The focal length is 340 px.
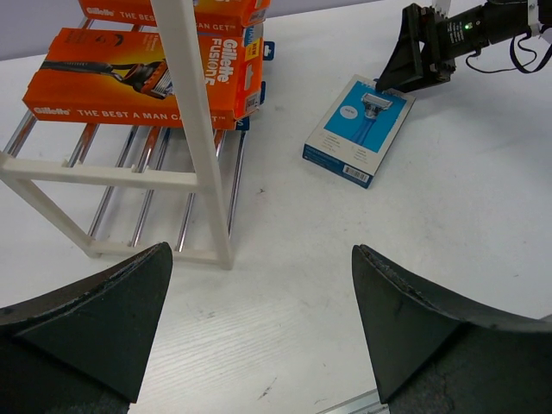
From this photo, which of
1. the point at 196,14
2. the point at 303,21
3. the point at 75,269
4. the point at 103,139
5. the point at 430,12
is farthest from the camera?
the point at 303,21

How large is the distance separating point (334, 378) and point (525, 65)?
69.6cm

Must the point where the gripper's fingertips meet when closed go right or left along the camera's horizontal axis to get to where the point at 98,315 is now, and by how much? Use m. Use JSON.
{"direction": "left", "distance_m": 0.041}

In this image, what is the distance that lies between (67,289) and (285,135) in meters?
0.485

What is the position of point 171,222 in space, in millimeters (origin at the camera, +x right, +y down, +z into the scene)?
(-141, 15, 464)

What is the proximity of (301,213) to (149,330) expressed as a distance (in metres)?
0.368

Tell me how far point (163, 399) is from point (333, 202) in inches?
12.73

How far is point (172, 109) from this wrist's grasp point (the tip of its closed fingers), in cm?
18.5

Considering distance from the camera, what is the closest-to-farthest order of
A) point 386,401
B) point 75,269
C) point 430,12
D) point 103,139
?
1. point 386,401
2. point 75,269
3. point 430,12
4. point 103,139

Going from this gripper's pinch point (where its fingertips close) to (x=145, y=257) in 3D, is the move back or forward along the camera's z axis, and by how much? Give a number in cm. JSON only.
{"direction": "back", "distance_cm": 2.8}

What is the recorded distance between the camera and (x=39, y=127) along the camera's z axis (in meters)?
0.536

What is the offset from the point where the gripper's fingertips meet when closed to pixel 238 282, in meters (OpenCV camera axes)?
(-0.040, 0.073, 0.277)

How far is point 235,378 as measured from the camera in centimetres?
37.2

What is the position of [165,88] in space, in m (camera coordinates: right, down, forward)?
(-0.094, -0.105, 0.290)

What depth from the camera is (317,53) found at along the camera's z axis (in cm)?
65.9

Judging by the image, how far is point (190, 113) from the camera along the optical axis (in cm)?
20.0

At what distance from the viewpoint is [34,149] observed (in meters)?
0.514

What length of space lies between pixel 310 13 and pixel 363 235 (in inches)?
20.83

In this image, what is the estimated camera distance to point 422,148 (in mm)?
547

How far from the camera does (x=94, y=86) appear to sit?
285 millimetres

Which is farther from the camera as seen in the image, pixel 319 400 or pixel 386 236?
pixel 386 236

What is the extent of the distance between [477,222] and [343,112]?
25.6 centimetres

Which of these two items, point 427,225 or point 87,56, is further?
point 427,225

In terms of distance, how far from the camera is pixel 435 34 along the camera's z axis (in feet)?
1.578

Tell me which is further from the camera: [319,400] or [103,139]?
[103,139]

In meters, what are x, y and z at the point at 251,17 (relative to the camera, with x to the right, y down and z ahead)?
(-0.024, -0.206, 0.358)

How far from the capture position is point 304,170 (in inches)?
20.34
